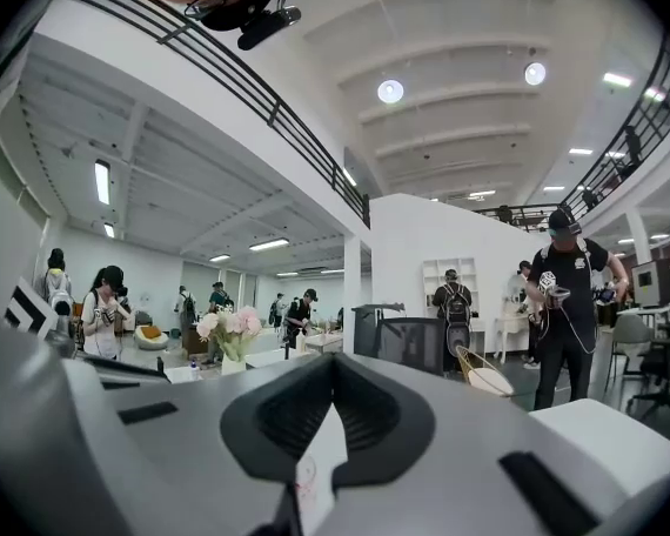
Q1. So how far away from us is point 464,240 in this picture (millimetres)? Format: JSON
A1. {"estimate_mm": 3213}

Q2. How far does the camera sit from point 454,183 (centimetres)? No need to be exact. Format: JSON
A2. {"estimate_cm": 681}

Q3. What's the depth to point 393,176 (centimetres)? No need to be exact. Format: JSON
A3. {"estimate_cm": 698}

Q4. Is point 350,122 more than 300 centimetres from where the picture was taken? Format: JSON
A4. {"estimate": true}

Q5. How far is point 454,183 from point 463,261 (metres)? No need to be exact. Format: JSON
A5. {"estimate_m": 5.96}

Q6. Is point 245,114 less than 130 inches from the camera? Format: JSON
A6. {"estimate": true}

